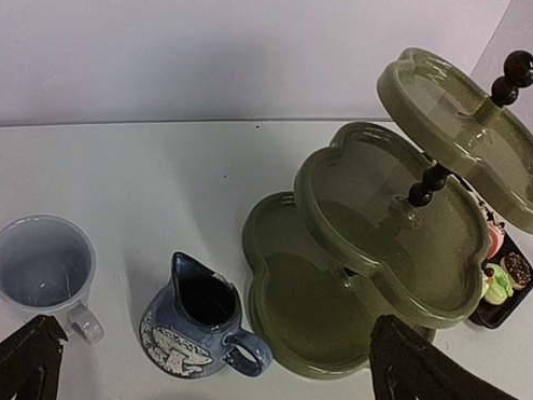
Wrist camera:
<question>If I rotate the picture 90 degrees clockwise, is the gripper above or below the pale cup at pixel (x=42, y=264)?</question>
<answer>Below.</answer>
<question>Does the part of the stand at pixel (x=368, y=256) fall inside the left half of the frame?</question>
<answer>No.</answer>
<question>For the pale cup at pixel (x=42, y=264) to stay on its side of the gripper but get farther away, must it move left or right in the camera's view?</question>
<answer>Left.</answer>
